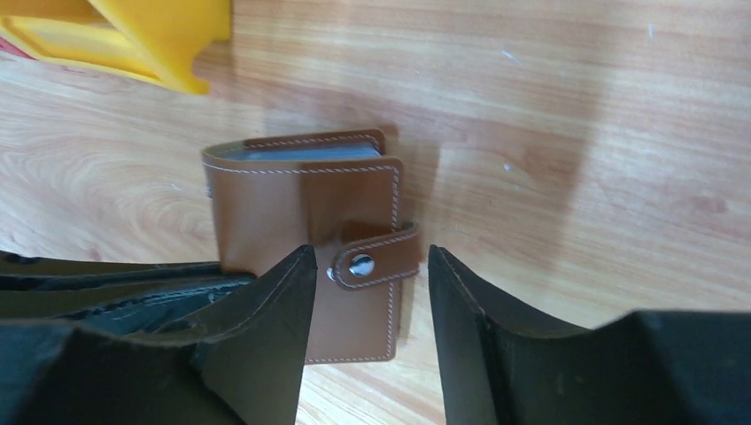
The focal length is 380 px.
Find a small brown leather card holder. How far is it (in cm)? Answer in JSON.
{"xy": [305, 189], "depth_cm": 14.0}
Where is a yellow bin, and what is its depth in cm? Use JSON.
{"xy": [136, 39], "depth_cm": 13.6}
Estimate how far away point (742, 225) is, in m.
0.119
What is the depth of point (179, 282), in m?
0.146
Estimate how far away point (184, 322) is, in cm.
7.6
